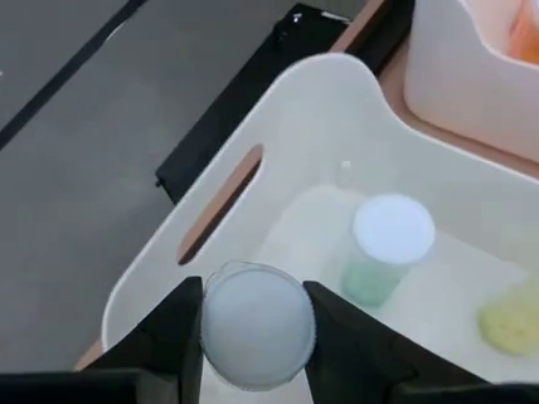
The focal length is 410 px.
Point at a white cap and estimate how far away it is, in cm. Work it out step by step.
Pixel: (255, 324)
Edge pixels: (258, 263), (258, 390)
Span in the image = 390 - 263 = 127 px
Actual span ≈ 2.7 cm
Distance from the camera = focal length × actual span / span in the image = 410 × 2.7 / 127 = 8.7 cm
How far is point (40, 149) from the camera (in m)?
1.44
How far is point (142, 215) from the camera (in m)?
1.26
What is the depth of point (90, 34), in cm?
166.7
